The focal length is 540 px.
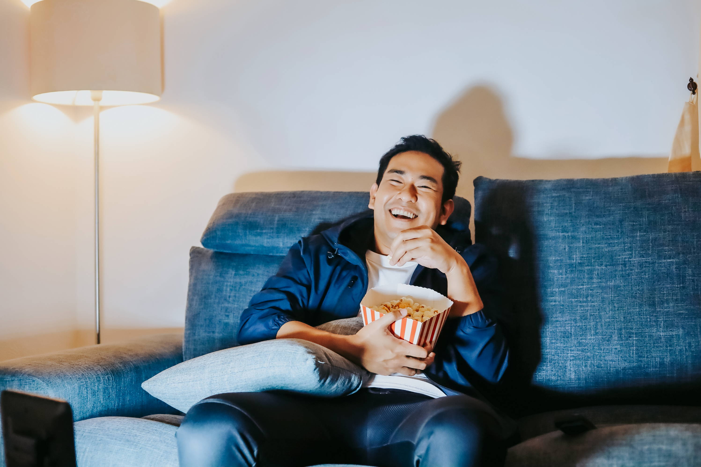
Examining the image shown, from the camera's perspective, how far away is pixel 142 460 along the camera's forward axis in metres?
1.22

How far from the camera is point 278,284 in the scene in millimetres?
1547

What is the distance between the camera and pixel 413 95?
2029mm

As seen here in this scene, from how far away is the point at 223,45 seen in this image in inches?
87.0

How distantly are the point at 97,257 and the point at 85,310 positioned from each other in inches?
12.7

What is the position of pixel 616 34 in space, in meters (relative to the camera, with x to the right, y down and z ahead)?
(0.92, -0.69, 1.86)

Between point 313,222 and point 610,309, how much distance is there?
0.91 meters

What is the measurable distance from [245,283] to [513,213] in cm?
87

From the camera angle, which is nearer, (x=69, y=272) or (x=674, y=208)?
(x=674, y=208)

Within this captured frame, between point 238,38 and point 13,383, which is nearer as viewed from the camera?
point 13,383

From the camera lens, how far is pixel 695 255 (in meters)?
1.48

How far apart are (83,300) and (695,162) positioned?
8.23 feet

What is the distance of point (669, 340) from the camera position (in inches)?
56.5

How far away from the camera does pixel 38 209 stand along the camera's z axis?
2238mm

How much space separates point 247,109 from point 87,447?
4.56 ft

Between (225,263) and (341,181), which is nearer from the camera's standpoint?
(225,263)

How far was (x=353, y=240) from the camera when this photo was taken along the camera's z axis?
1617 mm

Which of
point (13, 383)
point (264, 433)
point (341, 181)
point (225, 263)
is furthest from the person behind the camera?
point (341, 181)

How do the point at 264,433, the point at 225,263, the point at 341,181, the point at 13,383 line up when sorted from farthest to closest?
the point at 341,181, the point at 225,263, the point at 13,383, the point at 264,433

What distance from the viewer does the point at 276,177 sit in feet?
7.18

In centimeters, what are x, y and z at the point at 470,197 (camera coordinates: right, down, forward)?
(45, -14, 203)

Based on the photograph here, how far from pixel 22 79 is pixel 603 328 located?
2.29m

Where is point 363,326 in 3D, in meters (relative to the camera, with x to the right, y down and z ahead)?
(0.03, 0.24, 1.38)
